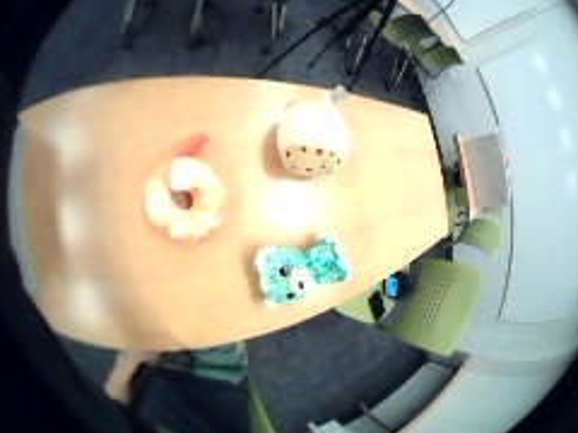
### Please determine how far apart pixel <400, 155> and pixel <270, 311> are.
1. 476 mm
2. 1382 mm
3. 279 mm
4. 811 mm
1

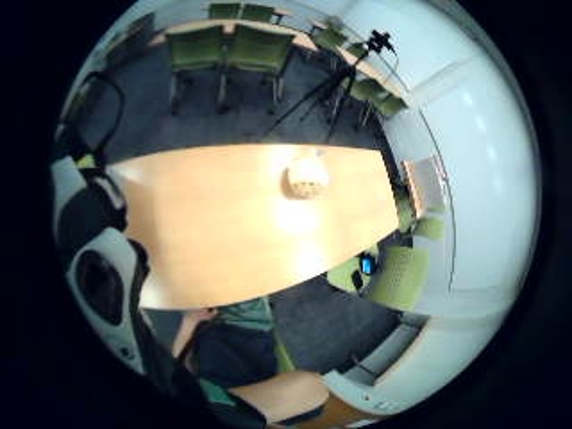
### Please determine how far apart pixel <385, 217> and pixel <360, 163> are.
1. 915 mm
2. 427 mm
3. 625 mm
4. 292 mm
4

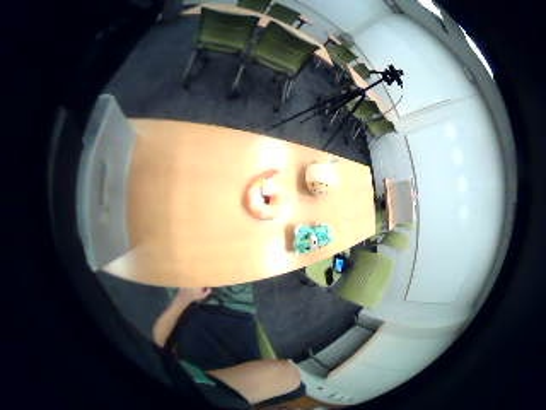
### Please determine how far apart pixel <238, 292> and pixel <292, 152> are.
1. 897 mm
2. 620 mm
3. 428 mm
2

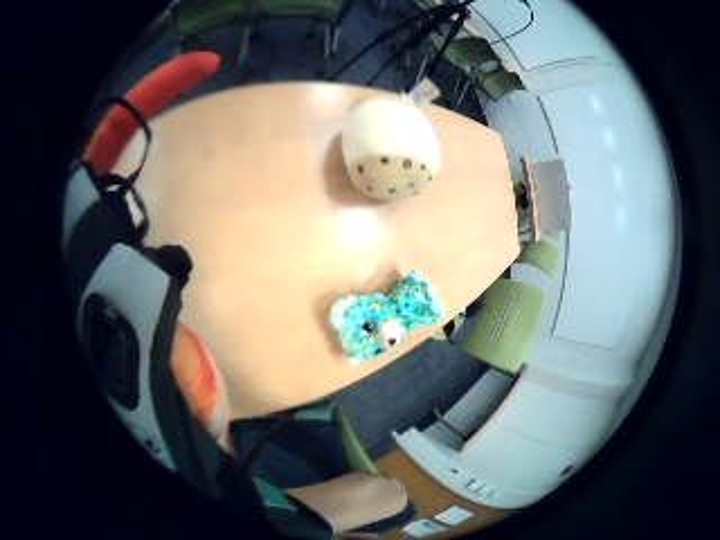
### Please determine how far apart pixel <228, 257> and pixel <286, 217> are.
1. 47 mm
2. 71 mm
2

